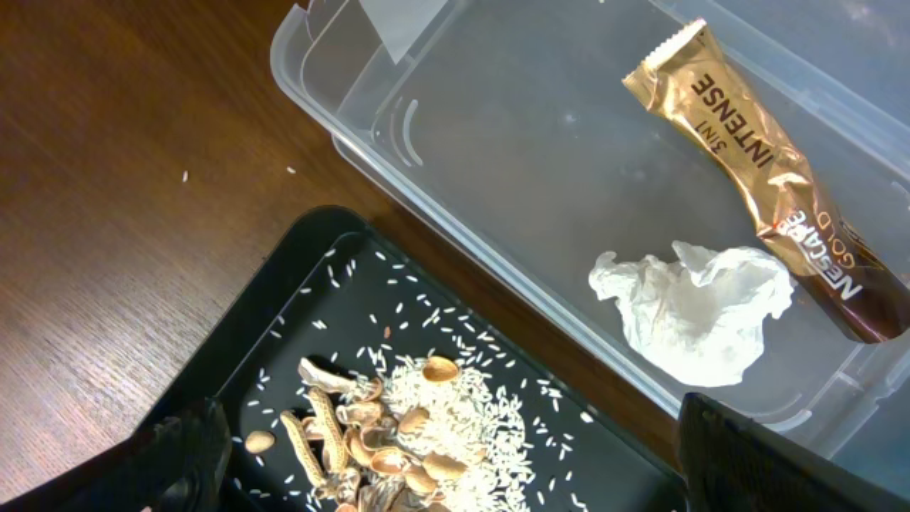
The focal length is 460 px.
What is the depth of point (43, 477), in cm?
28.9
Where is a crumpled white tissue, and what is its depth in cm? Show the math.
Location: (697, 305)
Edge pixels: (682, 382), (695, 244)
Span in pixels = √((695 - 682)² + (382 - 244)²) = 139 px
Actual span ≈ 6.4 cm
Distance from the camera = focal length · actual span / span in pixels = 460 · 6.4 / 139 = 21.2 cm
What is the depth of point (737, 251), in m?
0.20
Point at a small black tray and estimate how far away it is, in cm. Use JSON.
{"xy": [272, 327], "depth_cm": 27.9}
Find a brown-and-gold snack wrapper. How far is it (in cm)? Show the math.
Location: (761, 148)
Edge pixels: (659, 46), (883, 340)
Span in pixels = √((883 - 659)² + (340 - 46)²) = 370 px
Actual span ≈ 18.2 cm
Distance from the camera = focal length · actual span / span in pixels = 460 · 18.2 / 370 = 22.6 cm
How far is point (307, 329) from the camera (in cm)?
27.6
